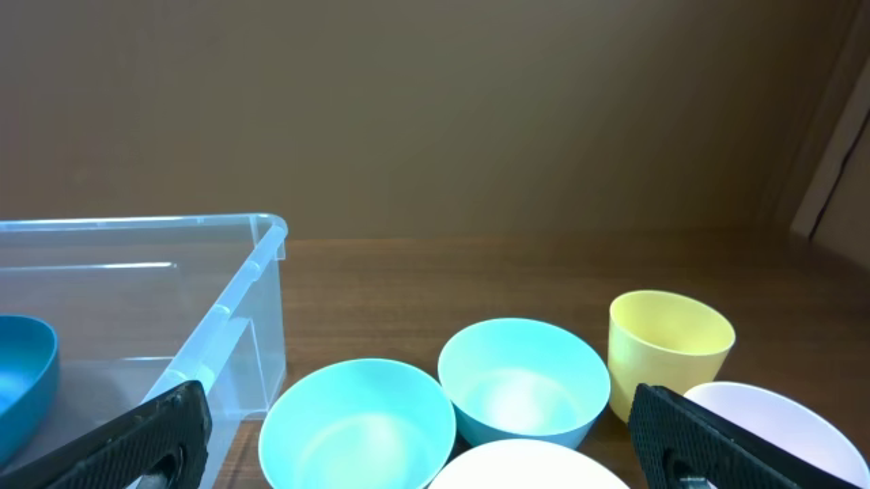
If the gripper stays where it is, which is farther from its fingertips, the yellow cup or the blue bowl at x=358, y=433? yellow cup
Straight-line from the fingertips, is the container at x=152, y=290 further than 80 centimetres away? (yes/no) No
